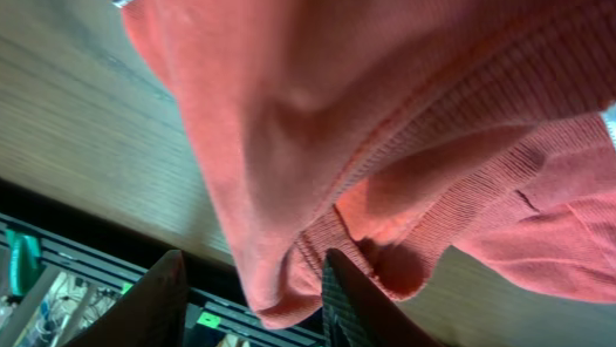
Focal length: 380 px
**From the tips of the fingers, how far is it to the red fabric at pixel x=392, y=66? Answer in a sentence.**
The gap from the gripper tips to the red fabric at pixel x=392, y=66 is around 6.1 centimeters.

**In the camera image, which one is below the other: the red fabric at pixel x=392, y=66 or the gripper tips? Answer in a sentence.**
In the camera image, the gripper tips are below the red fabric at pixel x=392, y=66.

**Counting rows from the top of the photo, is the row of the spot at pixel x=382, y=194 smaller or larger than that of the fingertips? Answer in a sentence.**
The row number is smaller for the spot at pixel x=382, y=194.

